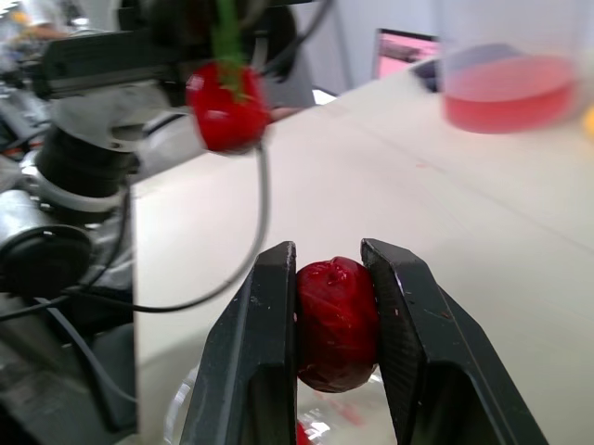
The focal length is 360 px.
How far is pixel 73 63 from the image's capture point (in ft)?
0.387

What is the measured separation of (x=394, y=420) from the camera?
0.069 metres

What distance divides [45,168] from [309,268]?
0.229m

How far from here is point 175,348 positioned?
34.3cm

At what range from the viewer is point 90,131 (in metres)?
0.224

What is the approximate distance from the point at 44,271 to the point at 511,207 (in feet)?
1.345

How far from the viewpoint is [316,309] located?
0.076 m

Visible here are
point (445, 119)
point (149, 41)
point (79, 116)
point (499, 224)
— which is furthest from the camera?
point (445, 119)

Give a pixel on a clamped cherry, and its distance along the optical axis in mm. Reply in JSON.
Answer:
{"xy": [337, 325], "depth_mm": 74}

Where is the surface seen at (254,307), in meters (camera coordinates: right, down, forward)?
(-0.008, 0.015, 0.065)

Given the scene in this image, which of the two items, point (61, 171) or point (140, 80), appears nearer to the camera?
point (140, 80)

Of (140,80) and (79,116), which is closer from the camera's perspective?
(140,80)

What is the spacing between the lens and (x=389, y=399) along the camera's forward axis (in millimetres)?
71

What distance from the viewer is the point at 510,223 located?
345 millimetres

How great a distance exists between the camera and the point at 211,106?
4.13 inches

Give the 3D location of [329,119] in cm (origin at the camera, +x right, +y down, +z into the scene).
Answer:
(5.5, -19.0, 67.0)

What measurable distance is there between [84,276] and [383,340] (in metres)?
0.275
